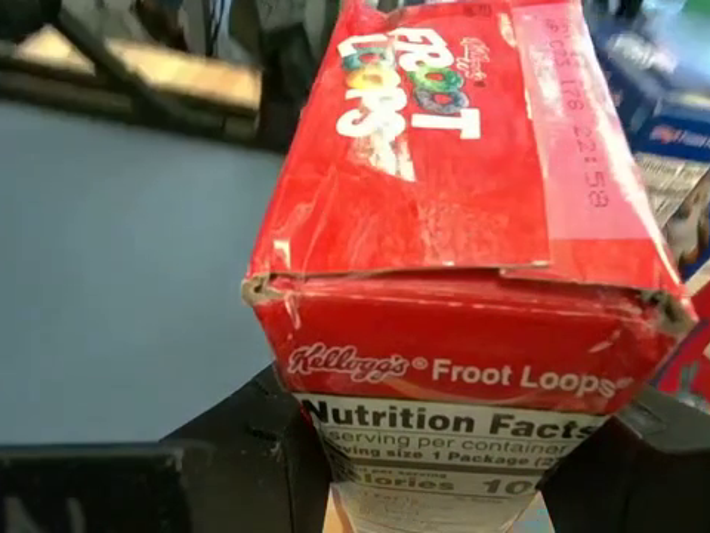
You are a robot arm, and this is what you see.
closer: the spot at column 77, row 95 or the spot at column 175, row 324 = The spot at column 175, row 324.
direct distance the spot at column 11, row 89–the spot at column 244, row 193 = 29.8cm.
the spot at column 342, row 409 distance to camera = 6.7cm.
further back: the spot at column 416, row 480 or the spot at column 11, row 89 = The spot at column 11, row 89.
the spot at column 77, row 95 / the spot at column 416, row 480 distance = 64.3cm.
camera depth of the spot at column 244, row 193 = 53.2cm.
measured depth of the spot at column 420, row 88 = 7.2cm.
